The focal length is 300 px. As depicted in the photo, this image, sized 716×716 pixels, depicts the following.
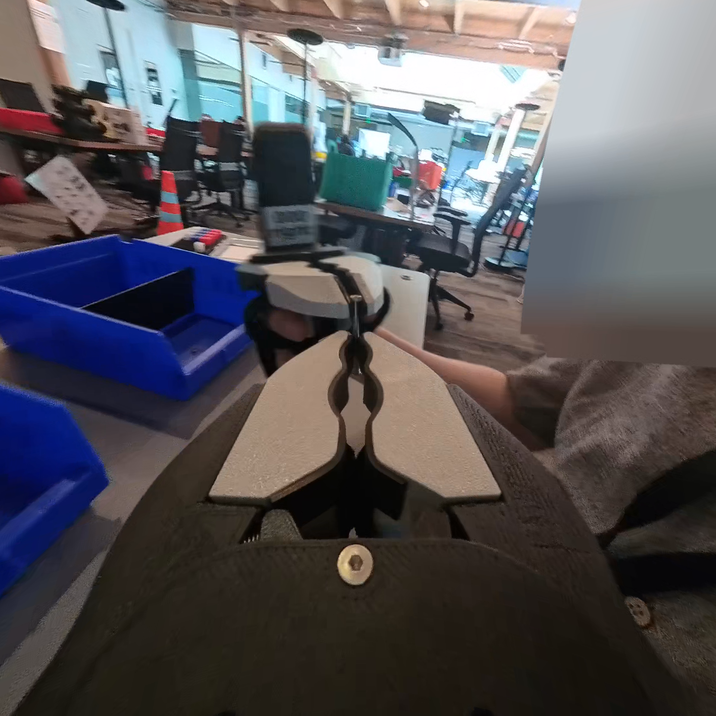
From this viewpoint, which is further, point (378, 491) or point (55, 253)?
point (55, 253)

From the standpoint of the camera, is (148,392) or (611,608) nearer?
(611,608)

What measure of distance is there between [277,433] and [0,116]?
356.7 cm

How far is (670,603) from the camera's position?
149 millimetres

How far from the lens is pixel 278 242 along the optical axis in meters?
0.240

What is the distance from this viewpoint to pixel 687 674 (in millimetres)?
132

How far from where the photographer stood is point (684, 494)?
16.1 cm

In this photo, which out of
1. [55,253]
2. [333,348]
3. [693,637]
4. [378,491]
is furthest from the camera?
[55,253]

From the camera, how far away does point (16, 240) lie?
2450mm

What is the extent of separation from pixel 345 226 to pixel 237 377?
7.672 feet

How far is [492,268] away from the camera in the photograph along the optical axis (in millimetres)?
3768

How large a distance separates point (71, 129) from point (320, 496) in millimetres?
3274

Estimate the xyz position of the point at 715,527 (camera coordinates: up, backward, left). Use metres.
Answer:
(-0.082, -0.146, -0.173)

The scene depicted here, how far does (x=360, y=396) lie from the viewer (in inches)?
16.02

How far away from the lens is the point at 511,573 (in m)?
0.048

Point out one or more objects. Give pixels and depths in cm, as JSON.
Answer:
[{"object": "thin metal screw", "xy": [355, 316], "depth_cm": 12.8}]

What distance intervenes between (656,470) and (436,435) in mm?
192

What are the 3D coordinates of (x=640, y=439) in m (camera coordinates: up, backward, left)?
(-0.053, -0.193, -0.182)
